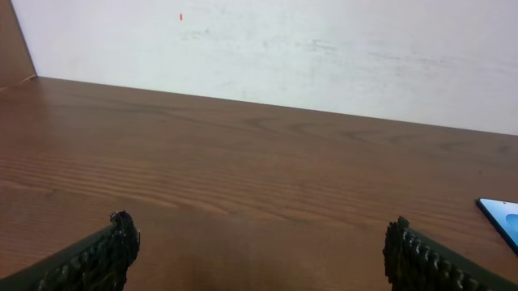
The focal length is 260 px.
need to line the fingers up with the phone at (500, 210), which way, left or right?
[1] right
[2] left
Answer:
[1] right
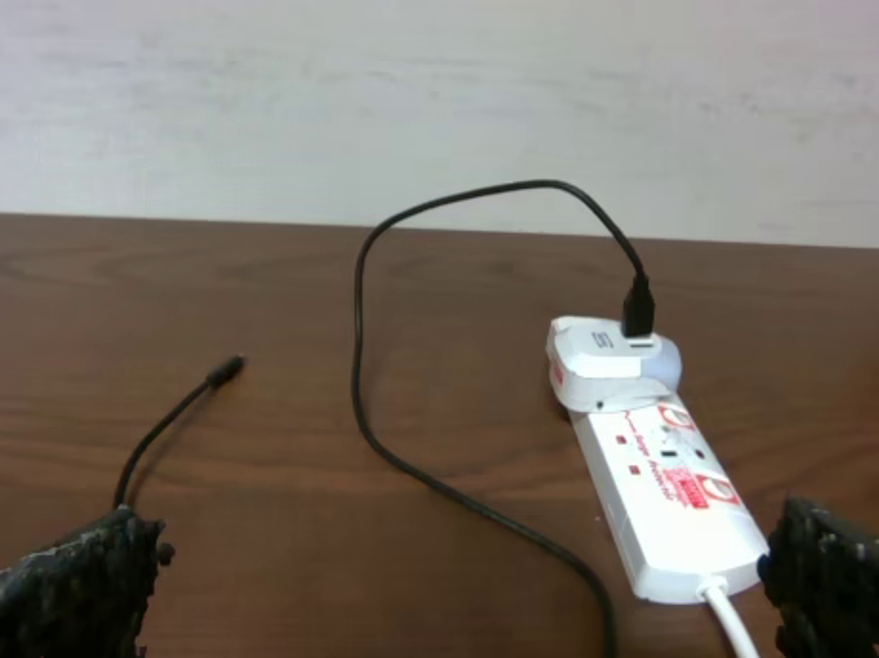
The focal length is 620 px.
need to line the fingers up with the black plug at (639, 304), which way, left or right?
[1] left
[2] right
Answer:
[2] right
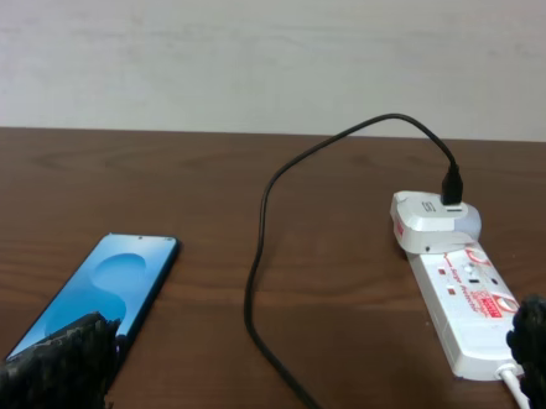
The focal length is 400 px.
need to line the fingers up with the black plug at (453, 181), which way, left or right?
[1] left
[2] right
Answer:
[2] right
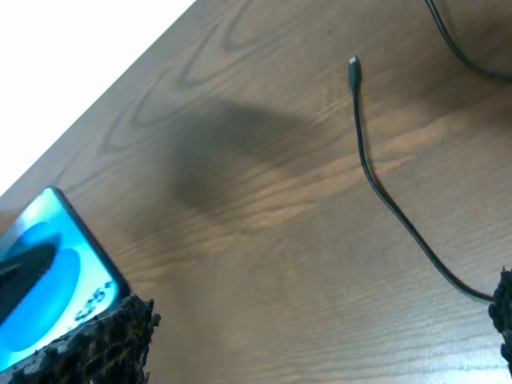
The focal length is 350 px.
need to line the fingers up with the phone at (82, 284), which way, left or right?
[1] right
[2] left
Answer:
[2] left
